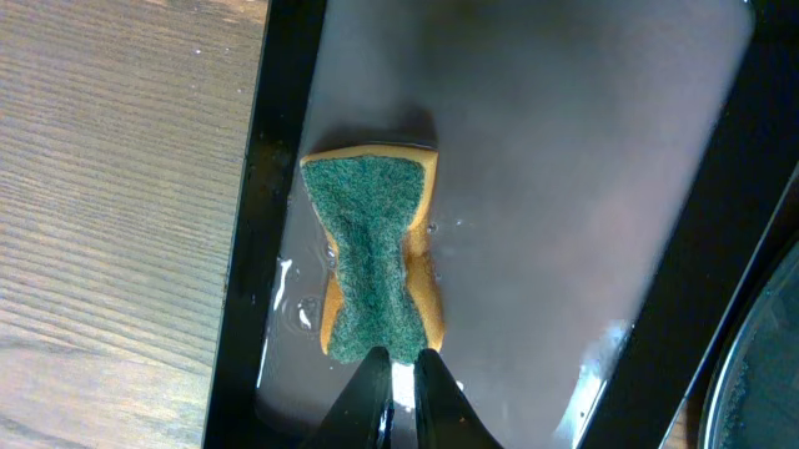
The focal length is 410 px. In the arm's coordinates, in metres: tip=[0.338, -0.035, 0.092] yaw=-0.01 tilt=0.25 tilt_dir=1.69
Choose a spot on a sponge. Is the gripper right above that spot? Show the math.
Sponge: pixel (373, 270)
Going straight down, the gripper lands at: (406, 275)
Error right in the picture ~ -0.013 m
Error up in the picture ~ 0.001 m
Picture right, in the arm's axes = (cos(yaw), sin(yaw)) = (cos(-0.01), sin(-0.01)) = (1.000, -0.010)
Picture up, in the arm's axes = (-sin(yaw), cos(yaw)) = (0.010, 1.000)
Move = error right * picture right + error up * picture up = -0.013 * (1.000, -0.010) + 0.001 * (0.010, 1.000) = (-0.013, 0.001) m
Target = tip + move = (0.338, -0.035) + (-0.013, 0.001) = (0.325, -0.034) m
Distance to move = sqrt((-0.013)**2 + 0.001**2) = 0.013 m
Lined up (within 0.02 m)? 0.013 < 0.02, so yes
